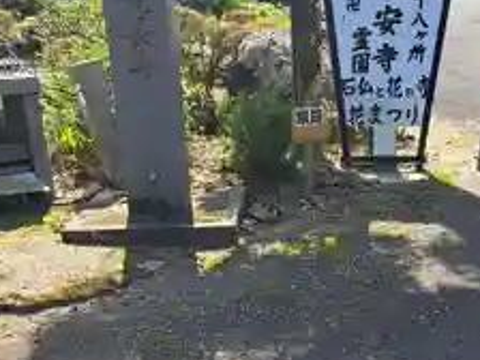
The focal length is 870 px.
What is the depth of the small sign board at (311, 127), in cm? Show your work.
Edge pixels: (308, 105), (308, 144)
Real size ≈ 28.4 cm
Size in pixels = 144 - 105 = 39 px
Distance = focal length × real size / size in pixels = 870 × 28.4 / 39 = 633.5 cm
